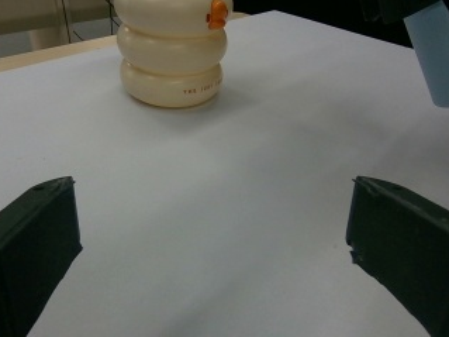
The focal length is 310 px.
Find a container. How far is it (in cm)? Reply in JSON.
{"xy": [172, 71], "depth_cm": 26.5}
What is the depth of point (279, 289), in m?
0.163
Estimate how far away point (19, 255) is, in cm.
6.3
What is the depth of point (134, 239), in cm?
18.2
